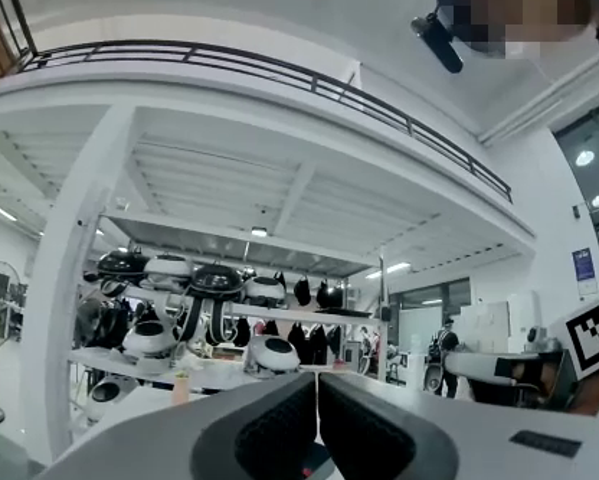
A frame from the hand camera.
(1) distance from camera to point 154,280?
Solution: 1.04 meters
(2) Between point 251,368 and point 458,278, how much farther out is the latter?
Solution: 2.54 meters
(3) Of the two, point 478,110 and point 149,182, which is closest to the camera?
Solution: point 149,182
